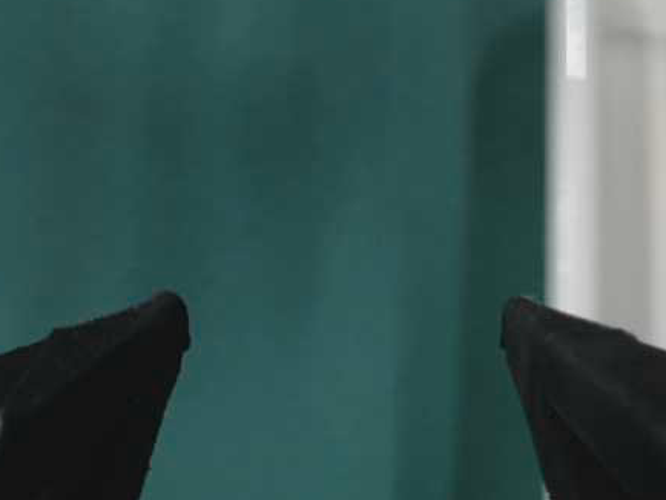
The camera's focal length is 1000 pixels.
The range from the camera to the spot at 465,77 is 28 centimeters.
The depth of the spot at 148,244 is 26 centimeters.
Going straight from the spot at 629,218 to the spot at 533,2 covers 7 centimeters.
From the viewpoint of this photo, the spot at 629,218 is 27 centimeters away.
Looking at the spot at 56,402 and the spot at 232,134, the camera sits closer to the spot at 56,402.
